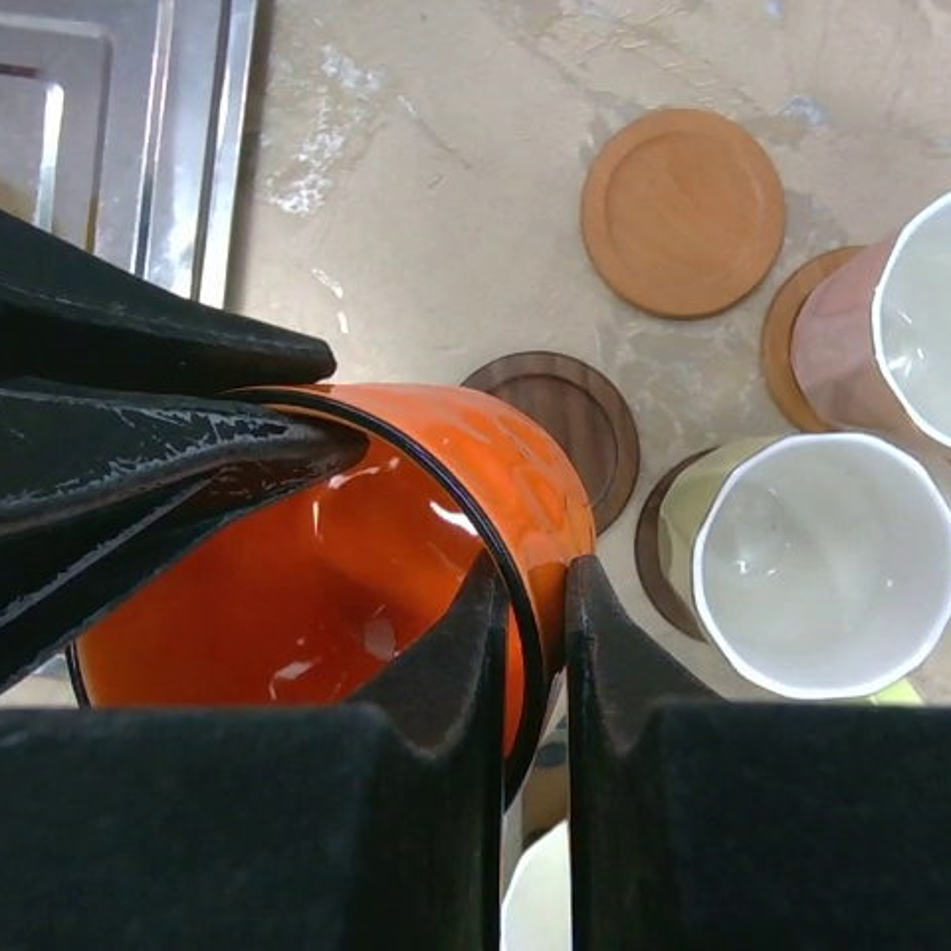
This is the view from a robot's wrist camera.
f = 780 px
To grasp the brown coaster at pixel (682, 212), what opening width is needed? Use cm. About 8.9 centimeters
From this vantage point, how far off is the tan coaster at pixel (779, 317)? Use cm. About 34.2 centimeters
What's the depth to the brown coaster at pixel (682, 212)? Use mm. About 340 millimeters
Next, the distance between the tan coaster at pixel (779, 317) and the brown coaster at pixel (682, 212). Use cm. About 6.3 centimeters
